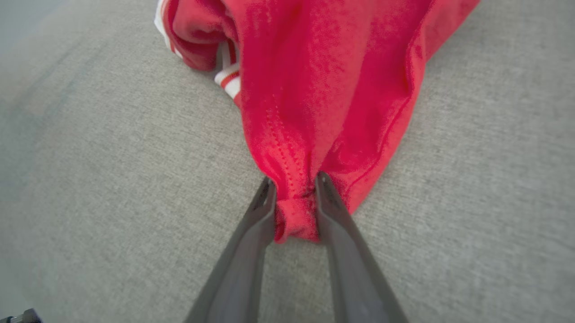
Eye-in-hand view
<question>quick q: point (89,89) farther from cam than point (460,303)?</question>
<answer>Yes</answer>
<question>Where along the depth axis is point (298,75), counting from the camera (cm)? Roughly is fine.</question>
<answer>Roughly 9 centimeters</answer>
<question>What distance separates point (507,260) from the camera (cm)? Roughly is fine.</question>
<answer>Roughly 7 centimeters</answer>
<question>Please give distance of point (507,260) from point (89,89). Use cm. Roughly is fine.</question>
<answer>Roughly 26 centimeters</answer>
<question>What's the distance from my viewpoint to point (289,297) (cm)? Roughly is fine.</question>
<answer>Roughly 8 centimeters</answer>
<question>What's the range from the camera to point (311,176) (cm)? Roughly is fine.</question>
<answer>Roughly 9 centimeters</answer>
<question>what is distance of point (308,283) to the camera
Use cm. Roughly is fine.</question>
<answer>Roughly 8 centimeters</answer>
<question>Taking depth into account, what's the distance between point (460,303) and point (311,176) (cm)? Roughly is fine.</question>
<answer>Roughly 6 centimeters</answer>
